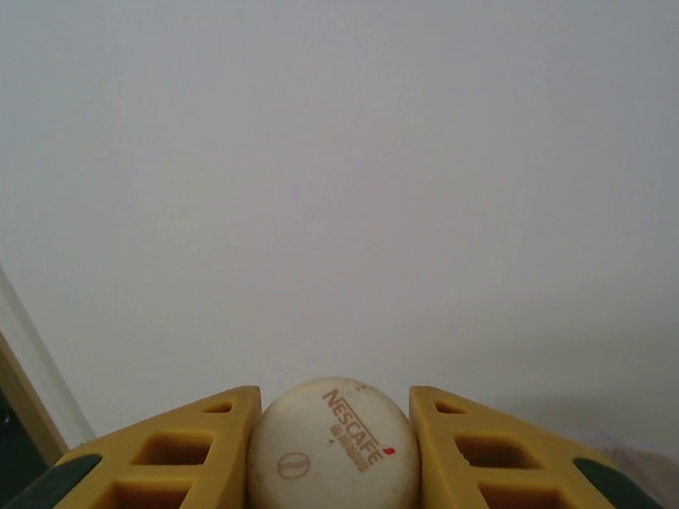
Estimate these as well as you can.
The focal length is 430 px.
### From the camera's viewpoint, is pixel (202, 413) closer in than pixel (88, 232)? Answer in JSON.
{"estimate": true}

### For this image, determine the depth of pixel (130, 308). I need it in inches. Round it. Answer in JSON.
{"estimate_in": 20}

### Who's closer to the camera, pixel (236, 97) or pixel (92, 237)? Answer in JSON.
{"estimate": "pixel (236, 97)"}

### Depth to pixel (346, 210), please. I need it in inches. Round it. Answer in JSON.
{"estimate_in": 15}

